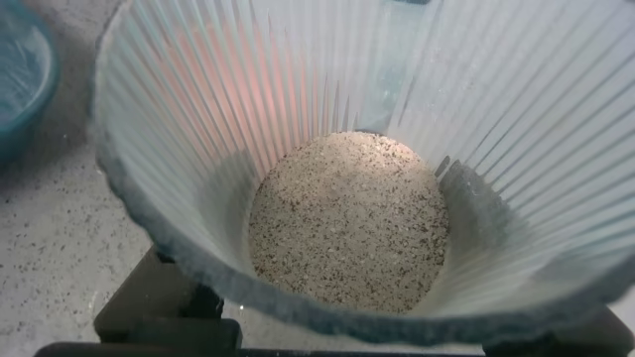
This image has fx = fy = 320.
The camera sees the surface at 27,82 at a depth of 238 millimetres.
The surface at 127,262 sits 248 millimetres from the camera.
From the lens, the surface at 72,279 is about 231 millimetres away.
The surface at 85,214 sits 248 millimetres from the camera.
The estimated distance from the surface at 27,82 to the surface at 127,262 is 153 millimetres.
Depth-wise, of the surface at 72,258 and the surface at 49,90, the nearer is the surface at 49,90.
